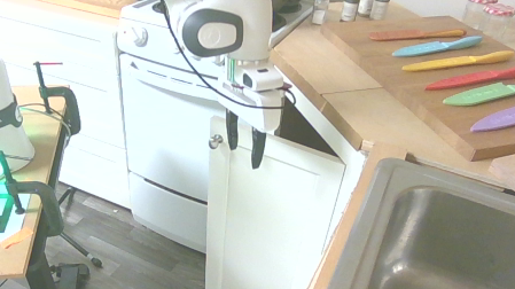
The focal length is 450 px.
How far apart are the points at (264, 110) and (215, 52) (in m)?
0.139
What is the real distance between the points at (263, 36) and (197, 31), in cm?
12.8
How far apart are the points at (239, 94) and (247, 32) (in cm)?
13.7
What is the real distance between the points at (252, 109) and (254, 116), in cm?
1.3
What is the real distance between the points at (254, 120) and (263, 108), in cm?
5.2
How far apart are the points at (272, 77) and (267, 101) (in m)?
0.045
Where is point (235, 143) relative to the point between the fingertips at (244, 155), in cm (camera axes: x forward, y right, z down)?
2.6, -1.9, -2.7
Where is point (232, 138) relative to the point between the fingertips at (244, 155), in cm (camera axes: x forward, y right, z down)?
1.5, -2.7, -3.9
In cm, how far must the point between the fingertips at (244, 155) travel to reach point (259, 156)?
5.4
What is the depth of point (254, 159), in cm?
93.4
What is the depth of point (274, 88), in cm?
84.4
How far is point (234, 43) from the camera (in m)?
0.805
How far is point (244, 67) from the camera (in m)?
0.845
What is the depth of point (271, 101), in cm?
83.4
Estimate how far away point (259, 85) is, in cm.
81.9
